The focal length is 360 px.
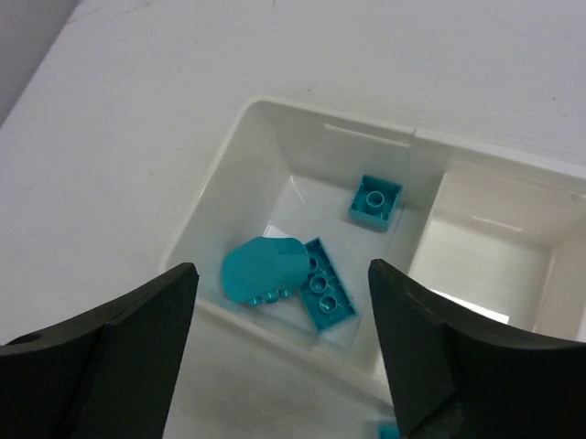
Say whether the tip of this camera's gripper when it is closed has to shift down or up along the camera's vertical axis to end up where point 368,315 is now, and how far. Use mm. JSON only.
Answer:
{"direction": "down", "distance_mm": 50}

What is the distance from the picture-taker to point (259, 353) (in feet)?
0.924

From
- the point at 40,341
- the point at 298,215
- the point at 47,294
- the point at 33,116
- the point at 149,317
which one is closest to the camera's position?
the point at 40,341

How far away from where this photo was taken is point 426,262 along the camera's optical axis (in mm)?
268

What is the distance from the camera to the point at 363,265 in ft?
0.917

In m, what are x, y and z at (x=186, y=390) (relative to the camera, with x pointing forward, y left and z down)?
(0.286, 0.086, 0.134)

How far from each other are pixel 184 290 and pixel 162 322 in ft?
0.075

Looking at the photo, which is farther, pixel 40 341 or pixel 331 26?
pixel 331 26

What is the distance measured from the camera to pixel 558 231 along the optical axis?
228 millimetres

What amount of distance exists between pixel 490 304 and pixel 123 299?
0.781 ft

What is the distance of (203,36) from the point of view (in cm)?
41.2

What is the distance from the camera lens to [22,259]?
14.60 inches

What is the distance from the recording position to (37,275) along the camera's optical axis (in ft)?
1.179

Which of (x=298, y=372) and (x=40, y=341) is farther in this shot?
(x=298, y=372)

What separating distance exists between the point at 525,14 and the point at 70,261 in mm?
486

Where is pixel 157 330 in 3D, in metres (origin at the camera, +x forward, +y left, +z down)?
(0.107, 0.041, 0.032)

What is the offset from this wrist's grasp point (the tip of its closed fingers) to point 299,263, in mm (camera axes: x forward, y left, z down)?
(107, -9, 10)

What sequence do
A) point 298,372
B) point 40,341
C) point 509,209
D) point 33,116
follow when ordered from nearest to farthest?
point 40,341 → point 509,209 → point 298,372 → point 33,116

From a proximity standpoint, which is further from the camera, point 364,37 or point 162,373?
point 364,37

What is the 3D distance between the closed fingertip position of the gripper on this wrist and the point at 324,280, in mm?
120

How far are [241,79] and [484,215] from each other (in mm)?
269

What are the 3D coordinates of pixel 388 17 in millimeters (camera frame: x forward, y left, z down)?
(356, -93, -203)

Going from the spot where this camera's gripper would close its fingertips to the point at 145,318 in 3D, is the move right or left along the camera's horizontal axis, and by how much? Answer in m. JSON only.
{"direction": "left", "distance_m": 0.036}

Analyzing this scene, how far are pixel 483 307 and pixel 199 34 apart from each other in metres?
0.403

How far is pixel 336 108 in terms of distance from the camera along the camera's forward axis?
1.103ft

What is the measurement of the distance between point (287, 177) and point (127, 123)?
0.206 m

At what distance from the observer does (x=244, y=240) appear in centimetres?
29.1
